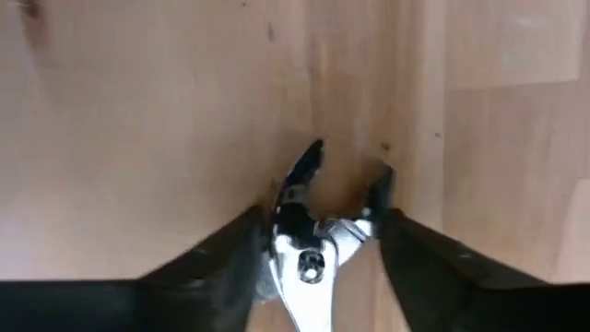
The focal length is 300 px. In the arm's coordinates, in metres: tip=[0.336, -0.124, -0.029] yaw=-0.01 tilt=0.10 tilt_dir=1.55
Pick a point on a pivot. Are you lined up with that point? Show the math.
Pivot: at (313, 263)
Going straight down, the gripper lands at: (325, 221)
Gap right in the picture ≈ -0.005 m
Gap up in the picture ≈ -0.010 m
Picture right, in the arm's axes = (cos(yaw), sin(yaw)) = (cos(-0.01), sin(-0.01)) = (1.000, -0.010)
Picture up, in the arm's axes = (-sin(yaw), cos(yaw)) = (0.010, 1.000)
Move = gap right × picture right + gap up × picture up = -0.005 × (1.000, -0.010) + (-0.010) × (0.010, 1.000) = (-0.005, -0.010) m
Target = tip + move = (0.336, -0.124) + (-0.005, -0.010) = (0.331, -0.134) m
Distance to move = √((-0.005)² + (-0.010)²) = 0.011 m
Lined up (within 0.02 m)? 0.011 < 0.02, so yes
